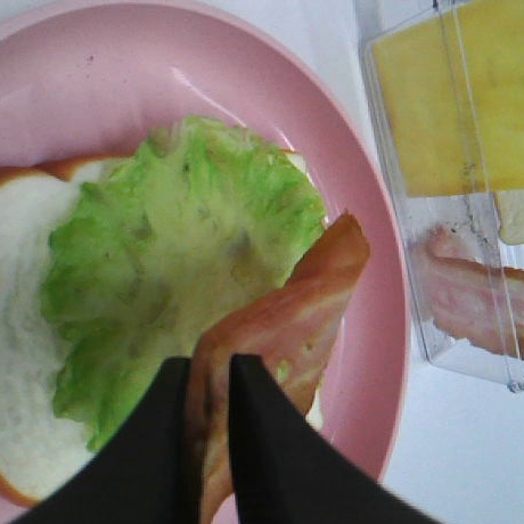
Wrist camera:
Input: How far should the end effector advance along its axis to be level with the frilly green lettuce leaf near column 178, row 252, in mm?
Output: 54
